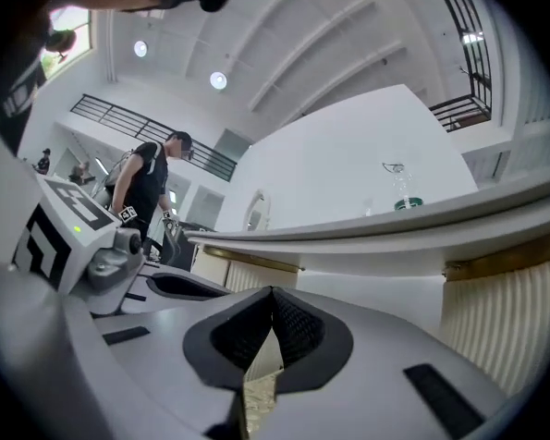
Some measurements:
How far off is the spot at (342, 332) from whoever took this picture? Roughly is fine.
approx. 5 centimetres
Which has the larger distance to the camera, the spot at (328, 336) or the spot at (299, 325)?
the spot at (299, 325)
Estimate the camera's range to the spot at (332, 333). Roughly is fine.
approx. 5 centimetres
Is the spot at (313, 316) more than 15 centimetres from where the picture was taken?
no
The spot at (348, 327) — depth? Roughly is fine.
approx. 5 centimetres
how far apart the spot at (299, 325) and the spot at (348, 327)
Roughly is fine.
approx. 3 centimetres
